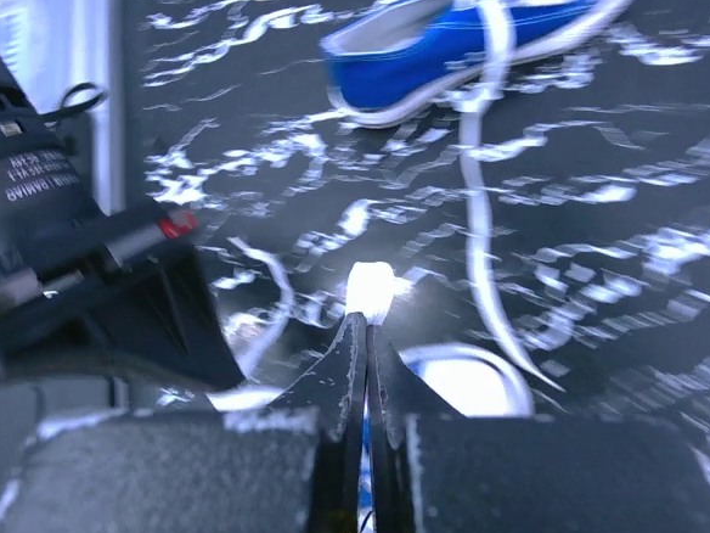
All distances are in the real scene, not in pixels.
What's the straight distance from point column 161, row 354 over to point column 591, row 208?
29.7 cm.
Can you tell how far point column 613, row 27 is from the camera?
37.3 cm.
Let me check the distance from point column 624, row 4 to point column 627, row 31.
2.0 cm.
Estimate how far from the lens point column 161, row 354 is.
21.0 cm.
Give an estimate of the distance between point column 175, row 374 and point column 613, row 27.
40.7 cm.
